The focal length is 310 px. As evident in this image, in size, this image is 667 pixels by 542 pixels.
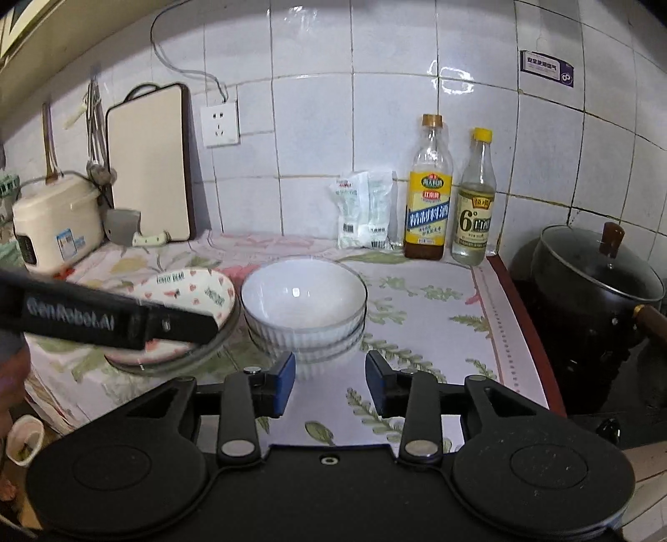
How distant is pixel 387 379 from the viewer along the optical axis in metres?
0.101

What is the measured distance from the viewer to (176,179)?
23.20 inches

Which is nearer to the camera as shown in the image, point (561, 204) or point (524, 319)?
point (524, 319)

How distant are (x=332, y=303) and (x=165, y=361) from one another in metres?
0.186

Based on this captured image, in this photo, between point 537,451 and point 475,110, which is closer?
point 537,451

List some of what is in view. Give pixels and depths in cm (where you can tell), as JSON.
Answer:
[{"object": "rice cooker", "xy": [56, 219]}, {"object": "cutting board", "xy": [148, 163], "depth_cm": 58.6}, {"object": "cleaver", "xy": [124, 227], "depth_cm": 65.6}]

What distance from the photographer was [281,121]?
530 mm

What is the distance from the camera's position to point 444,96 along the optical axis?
0.443 metres

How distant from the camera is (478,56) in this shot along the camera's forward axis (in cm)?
38.1

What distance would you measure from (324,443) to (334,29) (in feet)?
2.044

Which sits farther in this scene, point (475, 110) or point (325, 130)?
point (325, 130)

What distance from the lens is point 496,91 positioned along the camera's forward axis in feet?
1.343

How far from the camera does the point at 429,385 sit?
0.087 metres

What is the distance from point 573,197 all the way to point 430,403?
64.5 centimetres

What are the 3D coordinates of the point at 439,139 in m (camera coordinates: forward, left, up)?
(0.456, -0.186, 0.252)

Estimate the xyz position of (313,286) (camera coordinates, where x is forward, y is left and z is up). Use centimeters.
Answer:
(32.4, 1.6, 0.3)

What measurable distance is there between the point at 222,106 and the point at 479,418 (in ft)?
2.156

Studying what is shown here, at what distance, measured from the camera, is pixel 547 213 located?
1.636 ft
